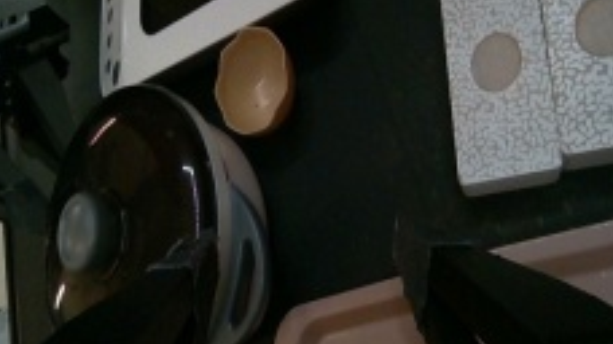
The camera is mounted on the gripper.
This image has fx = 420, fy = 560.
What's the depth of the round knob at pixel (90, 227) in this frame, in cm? Maybe 17.8 centimeters.
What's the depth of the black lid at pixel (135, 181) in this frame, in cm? Maybe 18.6 centimeters.
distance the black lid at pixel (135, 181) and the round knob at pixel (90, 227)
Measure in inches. It's about 0.9 inches.
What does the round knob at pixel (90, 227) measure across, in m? About 0.030 meters across.
